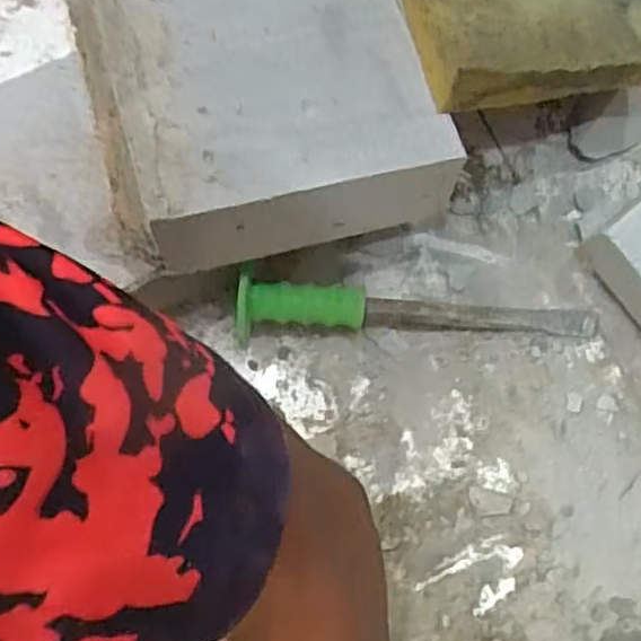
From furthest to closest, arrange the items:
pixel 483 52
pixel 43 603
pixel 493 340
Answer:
1. pixel 493 340
2. pixel 483 52
3. pixel 43 603

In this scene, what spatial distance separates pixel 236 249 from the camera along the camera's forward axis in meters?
0.50

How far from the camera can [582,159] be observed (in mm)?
606

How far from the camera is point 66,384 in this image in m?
0.19

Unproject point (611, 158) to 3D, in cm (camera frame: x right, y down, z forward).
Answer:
(24.2, -13.5, 60.1)

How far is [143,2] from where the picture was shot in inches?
19.82

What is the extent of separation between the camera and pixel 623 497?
542 millimetres

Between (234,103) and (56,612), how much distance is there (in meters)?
0.35

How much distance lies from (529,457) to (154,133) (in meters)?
0.35

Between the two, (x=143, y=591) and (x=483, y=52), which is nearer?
(x=143, y=591)

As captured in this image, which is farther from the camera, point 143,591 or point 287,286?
point 287,286

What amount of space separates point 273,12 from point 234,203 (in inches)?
6.26

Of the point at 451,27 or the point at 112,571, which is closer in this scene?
the point at 112,571

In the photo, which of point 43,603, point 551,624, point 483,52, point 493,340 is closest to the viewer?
point 43,603

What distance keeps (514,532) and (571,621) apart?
7.4cm

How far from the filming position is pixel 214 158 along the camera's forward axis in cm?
46.2

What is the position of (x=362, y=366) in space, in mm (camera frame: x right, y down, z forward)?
(35, 36, 595)

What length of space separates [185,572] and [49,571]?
4.1 centimetres

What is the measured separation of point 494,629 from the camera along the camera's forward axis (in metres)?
0.53

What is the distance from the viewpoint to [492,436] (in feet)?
1.87

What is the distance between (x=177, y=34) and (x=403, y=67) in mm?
148

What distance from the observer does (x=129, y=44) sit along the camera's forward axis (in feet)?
1.58

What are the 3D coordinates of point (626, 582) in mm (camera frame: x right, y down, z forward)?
(223, 190, 525)
